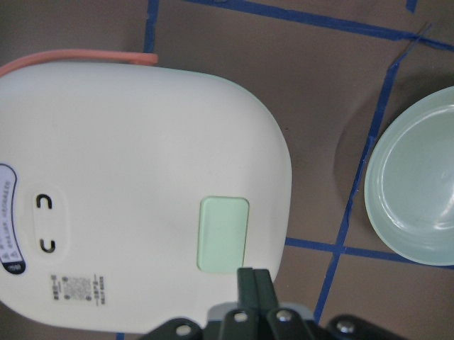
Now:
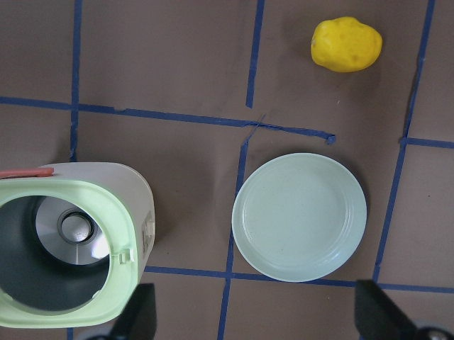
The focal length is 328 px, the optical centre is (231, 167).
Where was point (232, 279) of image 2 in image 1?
[341, 254]
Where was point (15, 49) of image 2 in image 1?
out of view
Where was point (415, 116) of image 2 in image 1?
out of view
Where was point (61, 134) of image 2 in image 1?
[131, 32]
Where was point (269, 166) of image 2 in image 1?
[430, 101]
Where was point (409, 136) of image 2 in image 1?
out of view
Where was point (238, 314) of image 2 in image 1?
[342, 300]
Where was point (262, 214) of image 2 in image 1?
[404, 170]
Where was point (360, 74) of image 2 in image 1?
out of view
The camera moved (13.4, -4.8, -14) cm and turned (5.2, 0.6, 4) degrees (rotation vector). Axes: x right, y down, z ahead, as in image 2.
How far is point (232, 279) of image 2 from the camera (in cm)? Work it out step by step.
Same point in image 1: (341, 254)
Lens distortion: small
Corrected for the turn = (341, 254) rotated by (-5.2, -0.6, -4) degrees = (347, 278)
Parallax in x = 347 - 232 = 115 px
Pixels from centre = 347 - 231 = 116 px
Depth = (focal length * move right - pixels from centre * move ahead) / parallax = (328 * 13.4 - 116 * (-14)) / 115 = (4395.2 - (-1624)) / 115 = 6019.2 / 115 = 52.3 cm
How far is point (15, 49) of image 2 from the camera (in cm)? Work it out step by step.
Same point in image 1: out of view, so can't triangulate
Depth by eye ≈ 44.4 cm
